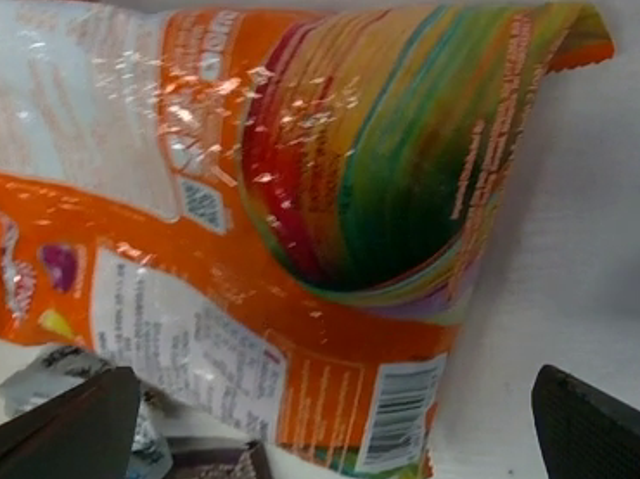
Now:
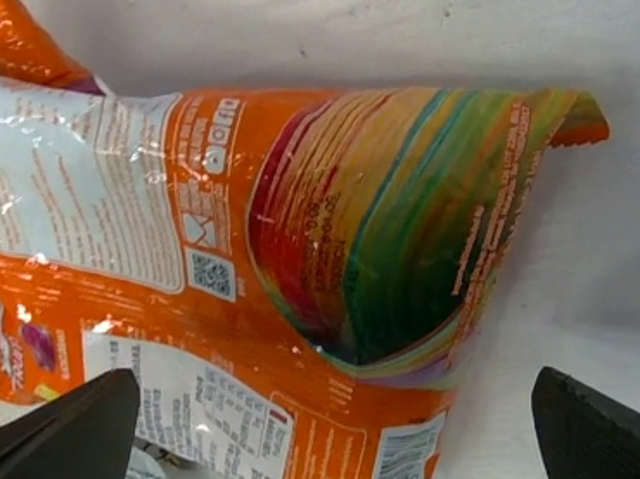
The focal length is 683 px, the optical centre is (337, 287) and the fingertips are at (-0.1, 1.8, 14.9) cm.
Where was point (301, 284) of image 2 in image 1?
[294, 203]
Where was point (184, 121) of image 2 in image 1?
[181, 28]
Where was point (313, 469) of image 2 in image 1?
[308, 412]
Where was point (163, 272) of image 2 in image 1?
[159, 198]
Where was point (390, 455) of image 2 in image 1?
[387, 394]
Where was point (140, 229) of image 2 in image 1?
[135, 150]
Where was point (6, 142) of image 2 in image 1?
[9, 55]
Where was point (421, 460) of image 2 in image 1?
[421, 407]
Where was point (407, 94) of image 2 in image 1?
[408, 6]
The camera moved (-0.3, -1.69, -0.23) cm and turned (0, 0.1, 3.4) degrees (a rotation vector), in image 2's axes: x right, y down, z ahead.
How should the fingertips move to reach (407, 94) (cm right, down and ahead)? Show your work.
Same point in image 1: (408, 6)
Lens distortion: small
With the camera's turn undone = (408, 6) rotated by (0, -0.1, -3.4) degrees = (390, 2)
Disparity in y = 2 - 94 = -92 px
Pixels from centre = 2 - 287 = -285 px
Depth = (focal length × move down - pixels from centre × move ahead) / disparity = (683 × (-1.69) - (-285) × (-0.23)) / (-92) = (-1154.27 - 65.55) / (-92) = -1219.82 / (-92) = 13.3 cm
Right of the camera = (x - centre x) × depth / focal length = (407 - 337) × 13.3 / 683 = 1.4 cm
Down from the camera = (y - centre y) × depth / focal length = (94 - 287) × 13.3 / 683 = -3.8 cm
Offset = (right, down, depth) - fingertips = (1.4, -3.8, 13.3) - (-0.1, 1.8, 14.9) = (1.5, -5.6, -1.6) cm
Between the fingers? no
